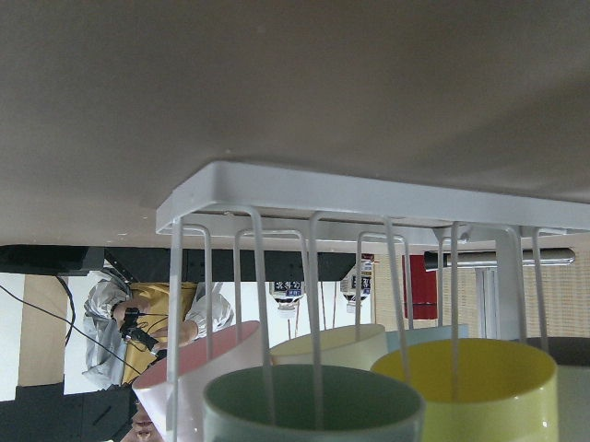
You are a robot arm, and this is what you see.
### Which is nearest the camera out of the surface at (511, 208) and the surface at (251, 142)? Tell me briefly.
The surface at (251, 142), I think.

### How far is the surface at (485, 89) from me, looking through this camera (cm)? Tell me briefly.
It's roughly 9.1cm from the lens.

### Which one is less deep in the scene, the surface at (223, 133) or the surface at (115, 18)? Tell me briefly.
It looks like the surface at (115, 18) is nearer.

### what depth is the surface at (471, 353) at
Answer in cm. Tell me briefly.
The depth is 21.3cm.

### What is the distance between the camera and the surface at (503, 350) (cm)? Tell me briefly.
I'd estimate 20.4cm.

